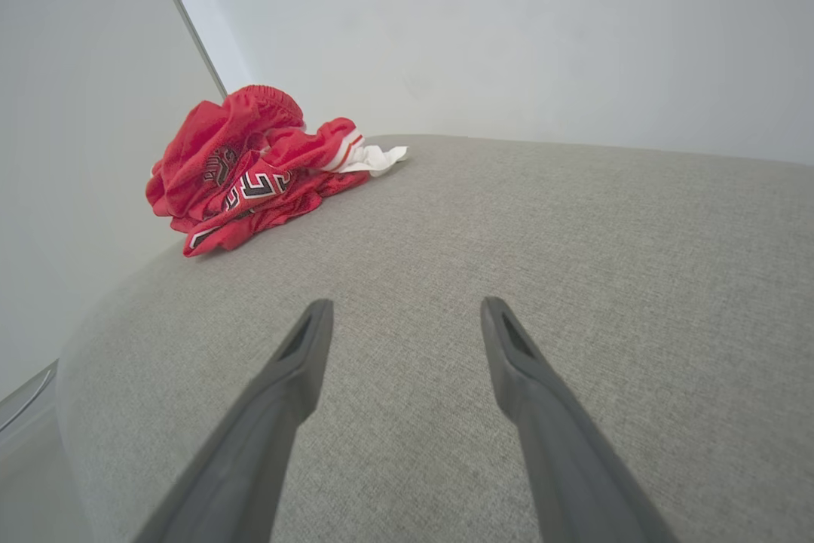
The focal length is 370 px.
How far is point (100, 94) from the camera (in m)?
0.753
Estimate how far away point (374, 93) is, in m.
0.705
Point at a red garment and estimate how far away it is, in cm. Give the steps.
Position in the image: (243, 176)
Edges: (223, 102), (281, 223)
Span in the image = sqrt((281 - 223)^2 + (223 - 102)^2) = 134 px
Physical span ≈ 12.3 cm
Distance from the camera = focal length * physical span / span in the image = 370 * 12.3 / 134 = 34.0 cm
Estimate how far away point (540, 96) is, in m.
0.511
